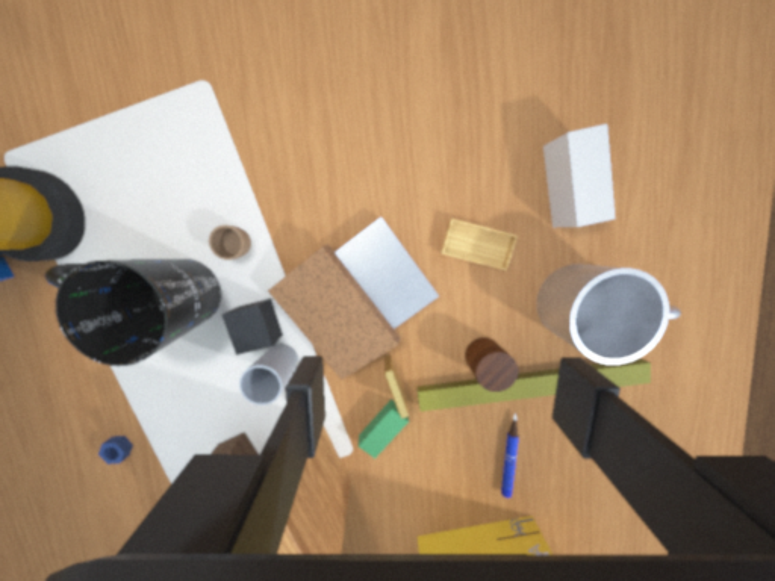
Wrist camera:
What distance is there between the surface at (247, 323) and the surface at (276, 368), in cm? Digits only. 5.5
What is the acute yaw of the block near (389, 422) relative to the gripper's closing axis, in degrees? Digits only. 51
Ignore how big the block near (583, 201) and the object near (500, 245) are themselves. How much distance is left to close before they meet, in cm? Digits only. 4.2
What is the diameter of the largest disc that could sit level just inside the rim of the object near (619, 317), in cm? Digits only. 7.7
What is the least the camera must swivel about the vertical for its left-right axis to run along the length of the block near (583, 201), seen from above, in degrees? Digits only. 78
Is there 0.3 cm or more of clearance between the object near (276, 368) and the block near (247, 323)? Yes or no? yes
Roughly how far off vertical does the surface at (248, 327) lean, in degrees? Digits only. 90
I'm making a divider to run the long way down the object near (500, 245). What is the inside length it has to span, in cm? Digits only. 6.5
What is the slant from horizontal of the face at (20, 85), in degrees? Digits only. 0
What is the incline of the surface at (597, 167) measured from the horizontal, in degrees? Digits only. 0
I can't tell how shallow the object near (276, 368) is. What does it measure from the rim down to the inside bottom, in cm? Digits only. 6.0
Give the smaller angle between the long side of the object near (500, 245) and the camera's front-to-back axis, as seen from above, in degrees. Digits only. 72
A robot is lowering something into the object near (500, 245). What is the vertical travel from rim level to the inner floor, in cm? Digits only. 1.1
